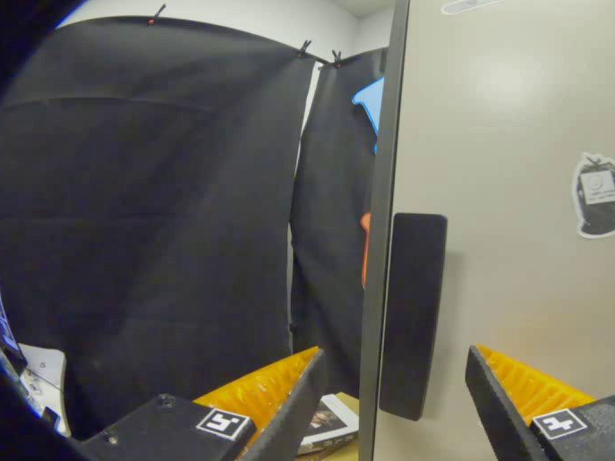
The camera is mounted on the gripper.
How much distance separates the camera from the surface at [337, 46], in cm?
101.9 cm
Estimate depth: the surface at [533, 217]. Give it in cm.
10.1 cm
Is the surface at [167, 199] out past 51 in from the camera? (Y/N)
N
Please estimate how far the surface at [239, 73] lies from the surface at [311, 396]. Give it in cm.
100.6 cm
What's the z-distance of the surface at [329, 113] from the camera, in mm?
897 mm
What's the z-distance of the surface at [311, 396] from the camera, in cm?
11.2 cm
